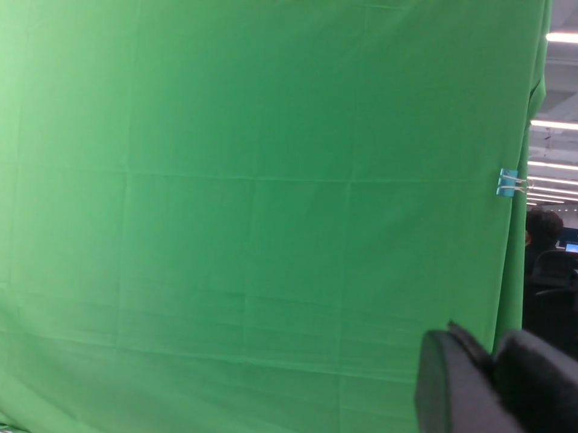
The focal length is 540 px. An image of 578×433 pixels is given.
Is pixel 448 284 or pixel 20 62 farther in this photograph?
pixel 20 62

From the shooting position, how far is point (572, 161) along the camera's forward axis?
4518 mm

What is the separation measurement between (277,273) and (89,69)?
16.87 inches

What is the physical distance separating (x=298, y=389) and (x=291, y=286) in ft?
0.471

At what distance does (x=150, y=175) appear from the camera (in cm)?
81.2

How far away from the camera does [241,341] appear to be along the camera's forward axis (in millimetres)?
775

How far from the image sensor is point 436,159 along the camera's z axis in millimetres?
709

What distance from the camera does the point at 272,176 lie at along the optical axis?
30.11 inches

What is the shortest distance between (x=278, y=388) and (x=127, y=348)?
23.7cm

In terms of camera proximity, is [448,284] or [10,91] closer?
[448,284]

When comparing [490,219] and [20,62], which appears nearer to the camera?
[490,219]

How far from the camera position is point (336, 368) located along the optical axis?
744mm

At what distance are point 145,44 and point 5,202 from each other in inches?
13.50

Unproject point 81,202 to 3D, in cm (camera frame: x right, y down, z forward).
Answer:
(-32.1, -2.2, 84.0)

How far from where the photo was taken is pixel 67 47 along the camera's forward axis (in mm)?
848

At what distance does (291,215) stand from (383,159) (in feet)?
0.480

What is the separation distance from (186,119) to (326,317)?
0.349 metres

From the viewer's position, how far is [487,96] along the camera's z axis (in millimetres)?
695

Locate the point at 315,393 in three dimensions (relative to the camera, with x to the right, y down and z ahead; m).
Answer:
(0.037, 0.245, 0.751)

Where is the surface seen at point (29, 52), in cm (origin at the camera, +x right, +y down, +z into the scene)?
(-41.2, -26.0, 86.6)

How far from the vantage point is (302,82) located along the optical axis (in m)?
0.755
